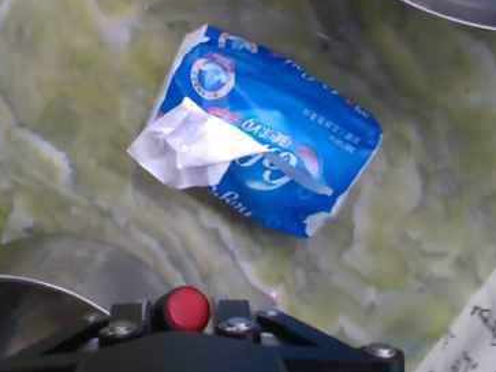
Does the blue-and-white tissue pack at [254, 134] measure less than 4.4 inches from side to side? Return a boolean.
false
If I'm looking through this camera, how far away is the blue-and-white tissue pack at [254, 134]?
It's 16.1 inches away.
